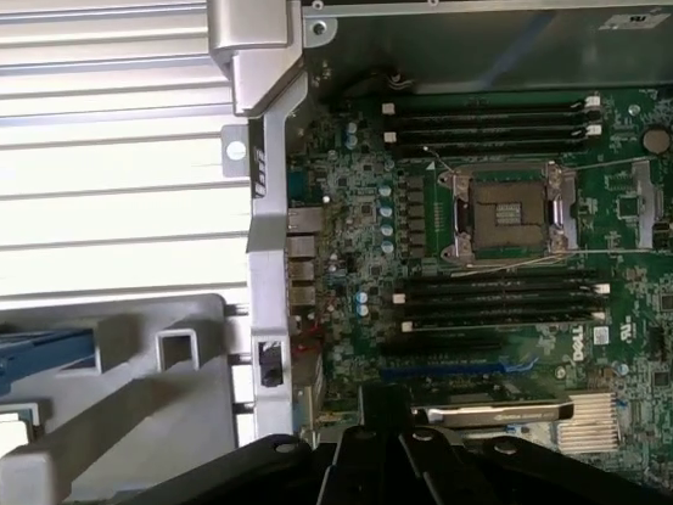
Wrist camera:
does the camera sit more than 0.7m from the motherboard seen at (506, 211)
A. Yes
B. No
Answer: B.
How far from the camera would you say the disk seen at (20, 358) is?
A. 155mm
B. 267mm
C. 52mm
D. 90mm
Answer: B.
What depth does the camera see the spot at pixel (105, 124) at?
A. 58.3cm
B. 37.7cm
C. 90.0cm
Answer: B.
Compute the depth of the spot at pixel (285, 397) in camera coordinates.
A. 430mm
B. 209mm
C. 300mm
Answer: B.
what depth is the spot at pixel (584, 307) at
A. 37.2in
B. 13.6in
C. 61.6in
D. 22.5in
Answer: B.
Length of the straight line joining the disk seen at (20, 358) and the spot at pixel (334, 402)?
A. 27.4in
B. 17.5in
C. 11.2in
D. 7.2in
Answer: D.
